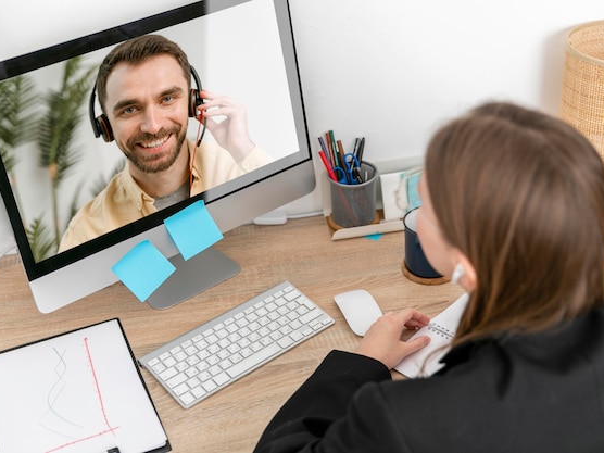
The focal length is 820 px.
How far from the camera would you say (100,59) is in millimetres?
1201

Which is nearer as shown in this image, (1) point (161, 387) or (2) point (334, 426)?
(2) point (334, 426)

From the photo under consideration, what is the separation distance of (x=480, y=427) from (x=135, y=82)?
2.37 ft

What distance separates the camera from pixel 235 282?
1.42 metres

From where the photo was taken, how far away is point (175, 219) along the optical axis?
134 cm

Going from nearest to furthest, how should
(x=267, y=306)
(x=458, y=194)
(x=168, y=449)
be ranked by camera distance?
(x=458, y=194)
(x=168, y=449)
(x=267, y=306)

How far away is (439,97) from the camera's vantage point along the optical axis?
1534 millimetres

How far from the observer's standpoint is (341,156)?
4.87 ft

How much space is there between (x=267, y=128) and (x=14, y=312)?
523 mm

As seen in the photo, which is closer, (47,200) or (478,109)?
(478,109)

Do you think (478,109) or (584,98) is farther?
(584,98)

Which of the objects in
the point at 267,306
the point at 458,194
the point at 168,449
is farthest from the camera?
the point at 267,306

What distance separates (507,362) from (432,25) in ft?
2.58

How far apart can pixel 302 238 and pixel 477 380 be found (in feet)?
2.34

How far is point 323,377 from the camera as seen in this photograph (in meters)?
1.12

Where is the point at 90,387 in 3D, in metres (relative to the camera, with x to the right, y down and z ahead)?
(-0.31, 0.23, 1.20)

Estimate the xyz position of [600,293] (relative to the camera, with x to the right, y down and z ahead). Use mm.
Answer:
(323, 73, 885)

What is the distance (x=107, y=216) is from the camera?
50.3 inches

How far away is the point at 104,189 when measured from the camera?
127 cm

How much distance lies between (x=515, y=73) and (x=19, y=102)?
2.94ft

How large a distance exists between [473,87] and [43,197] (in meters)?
0.80

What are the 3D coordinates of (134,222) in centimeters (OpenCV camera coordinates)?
(-27, -1, 130)

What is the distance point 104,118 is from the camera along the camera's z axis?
123cm
